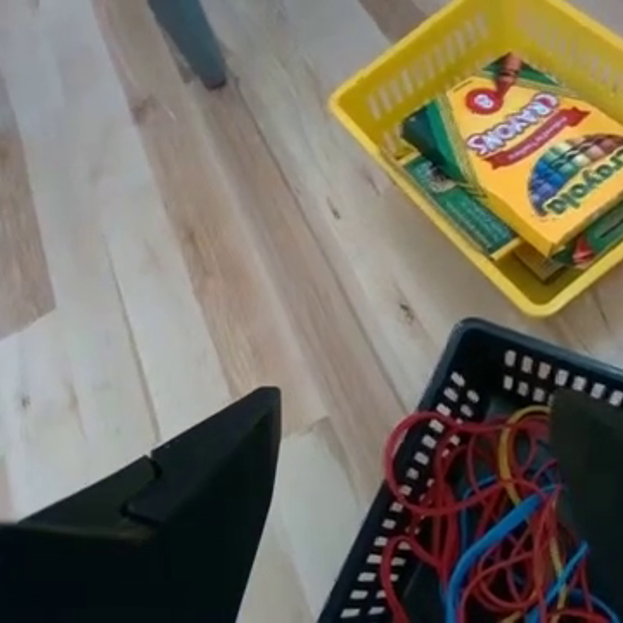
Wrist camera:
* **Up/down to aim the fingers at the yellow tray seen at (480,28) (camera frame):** Up
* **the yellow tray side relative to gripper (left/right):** Right
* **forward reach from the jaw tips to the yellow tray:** 9.0 inches
